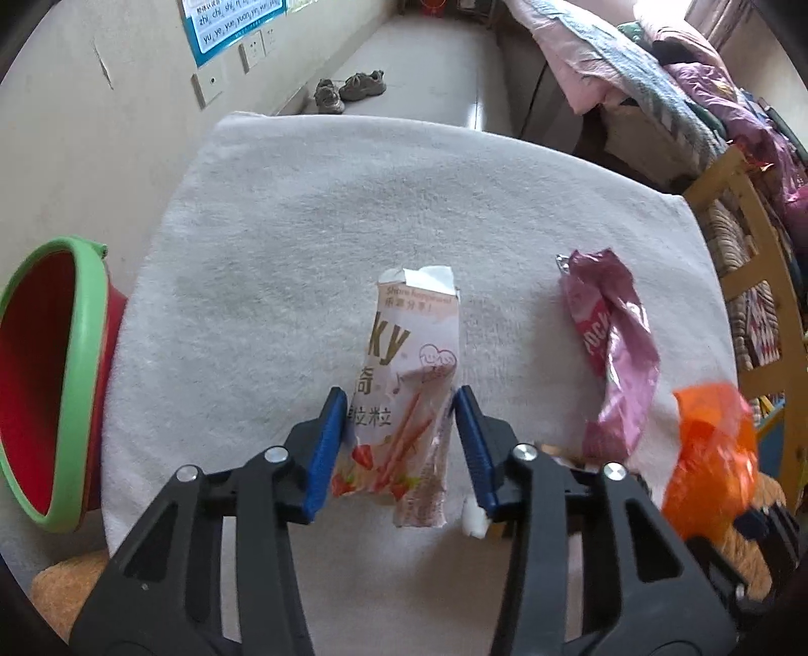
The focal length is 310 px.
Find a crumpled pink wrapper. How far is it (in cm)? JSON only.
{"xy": [610, 343], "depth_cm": 13.9}
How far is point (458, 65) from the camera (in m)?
1.06
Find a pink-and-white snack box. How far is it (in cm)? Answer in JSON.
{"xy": [413, 334], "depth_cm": 11.4}
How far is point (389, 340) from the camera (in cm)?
11.2
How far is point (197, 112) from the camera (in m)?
0.42
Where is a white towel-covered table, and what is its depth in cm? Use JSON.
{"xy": [353, 212], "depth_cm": 17.9}
